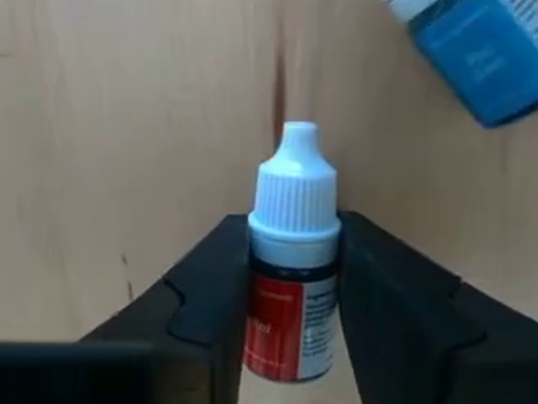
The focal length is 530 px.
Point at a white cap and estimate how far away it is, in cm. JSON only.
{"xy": [292, 221], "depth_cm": 9.3}
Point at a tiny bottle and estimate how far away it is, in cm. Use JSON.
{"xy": [490, 38], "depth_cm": 8.5}
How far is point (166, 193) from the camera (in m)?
0.116
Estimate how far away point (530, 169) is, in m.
0.103
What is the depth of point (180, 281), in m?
0.075
